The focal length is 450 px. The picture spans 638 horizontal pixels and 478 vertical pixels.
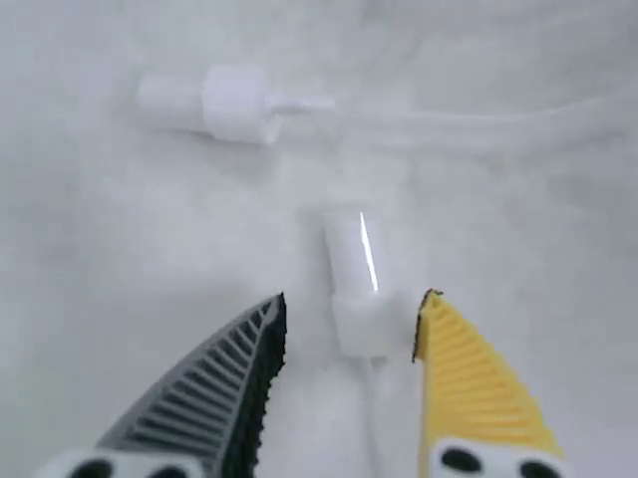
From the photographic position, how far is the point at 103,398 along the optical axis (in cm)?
16.8

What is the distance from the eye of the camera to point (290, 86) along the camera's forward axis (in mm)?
147

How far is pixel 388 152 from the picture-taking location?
145 mm

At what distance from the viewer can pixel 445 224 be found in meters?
0.14

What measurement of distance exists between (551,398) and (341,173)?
10.0cm

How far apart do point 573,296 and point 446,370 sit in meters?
0.07

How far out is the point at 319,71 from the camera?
14.5cm

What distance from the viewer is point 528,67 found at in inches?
5.43

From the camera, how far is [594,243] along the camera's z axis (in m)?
0.14

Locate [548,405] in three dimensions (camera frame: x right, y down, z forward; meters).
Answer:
(0.074, 0.054, 0.146)

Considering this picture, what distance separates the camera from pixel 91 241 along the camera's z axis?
16.3 centimetres

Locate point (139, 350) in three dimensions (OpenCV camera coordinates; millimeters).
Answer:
(-66, 40, 164)

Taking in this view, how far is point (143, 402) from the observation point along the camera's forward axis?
0.09 meters

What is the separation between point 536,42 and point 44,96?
0.17m

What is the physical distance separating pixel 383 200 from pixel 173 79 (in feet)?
0.26

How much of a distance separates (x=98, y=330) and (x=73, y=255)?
2.9 cm

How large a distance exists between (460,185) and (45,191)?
14.5 cm

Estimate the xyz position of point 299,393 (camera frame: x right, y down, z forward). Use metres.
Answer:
(-0.007, 0.054, 0.157)
